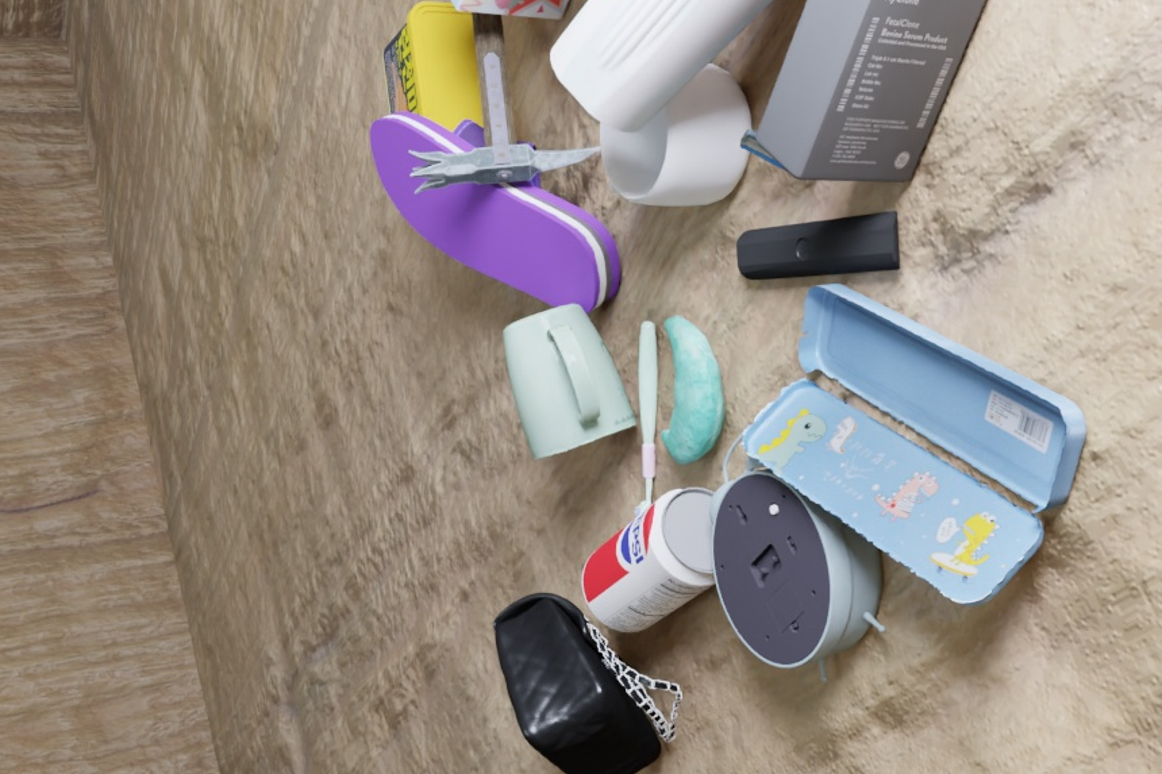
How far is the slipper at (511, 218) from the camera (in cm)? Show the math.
Edges: (373, 121), (605, 303)
Physical size parallel to the image plane ≈ 24.5 cm
Size in the image = √((605 - 373)² + (303 - 121)²) = 295 px
Focal length ≈ 1240 px
Depth = focal length × physical size / size in the image = 1240 × 24.5 / 295 = 103.0 cm
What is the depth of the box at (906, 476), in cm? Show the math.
Edges: (759, 411), (1037, 552)
Physical size parallel to the image plane ≈ 17.3 cm
Size in the image = √((1037 - 759)² + (552 - 411)²) = 312 px
Depth = focal length × physical size / size in the image = 1240 × 17.3 / 312 = 68.8 cm
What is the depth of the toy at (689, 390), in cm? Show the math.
Edges: (684, 317), (682, 464)
Physical size parallel to the image plane ≈ 10.4 cm
Size in the image = √((684 - 682)² + (464 - 317)²) = 147 px
Depth = focal length × physical size / size in the image = 1240 × 10.4 / 147 = 87.7 cm
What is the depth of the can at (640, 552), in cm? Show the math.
Edges: (585, 605), (712, 524)
Physical size parallel to the image plane ≈ 10.7 cm
Size in the image = √((712 - 585)² + (605 - 524)²) = 151 px
Depth = focal length × physical size / size in the image = 1240 × 10.7 / 151 = 87.9 cm
